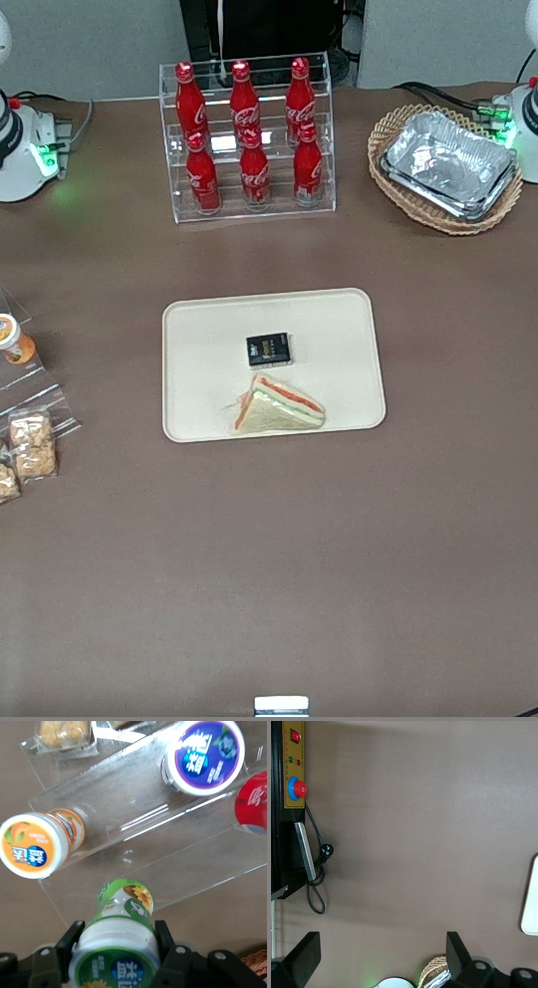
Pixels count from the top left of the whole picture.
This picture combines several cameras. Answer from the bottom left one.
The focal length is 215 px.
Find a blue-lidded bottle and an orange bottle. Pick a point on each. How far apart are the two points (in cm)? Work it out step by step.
Blue-lidded bottle: at (204, 755), depth ≈ 14.9 cm
Orange bottle: at (32, 844), depth ≈ 17.2 cm
Difference across the image ≈ 14.5 cm
Depth difference = 17.2 - 14.9 = 2.3 cm
Total distance = sqrt(difference across the image^2 + depth difference^2) = sqrt(14.5^2 + 2.3^2) = 14.7 cm
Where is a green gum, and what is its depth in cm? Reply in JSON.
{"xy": [115, 944], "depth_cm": 10.9}
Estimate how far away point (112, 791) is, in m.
0.32
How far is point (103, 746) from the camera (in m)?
0.30
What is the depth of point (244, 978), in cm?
8.3
